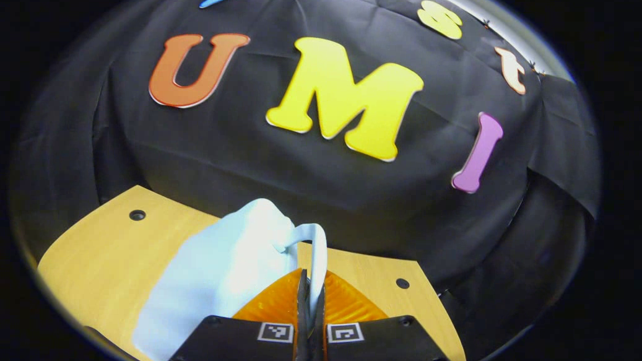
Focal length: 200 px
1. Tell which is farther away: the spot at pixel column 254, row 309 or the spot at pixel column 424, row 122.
The spot at pixel column 424, row 122
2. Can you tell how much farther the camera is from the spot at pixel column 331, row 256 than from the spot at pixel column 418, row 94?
About 119 millimeters
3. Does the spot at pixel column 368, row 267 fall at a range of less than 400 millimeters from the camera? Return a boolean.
False
